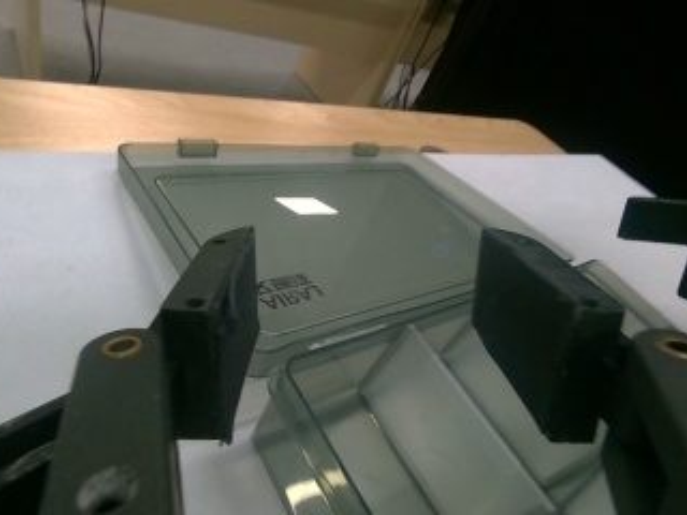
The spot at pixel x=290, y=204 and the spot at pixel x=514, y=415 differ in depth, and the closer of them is the spot at pixel x=514, y=415.
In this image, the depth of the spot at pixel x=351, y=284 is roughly 8.3 inches.
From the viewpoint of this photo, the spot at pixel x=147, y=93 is 12.3 inches away.
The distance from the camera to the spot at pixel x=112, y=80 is 62.3 inches.
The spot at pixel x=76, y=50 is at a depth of 64.2 inches.
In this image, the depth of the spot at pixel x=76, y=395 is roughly 2.3 inches.
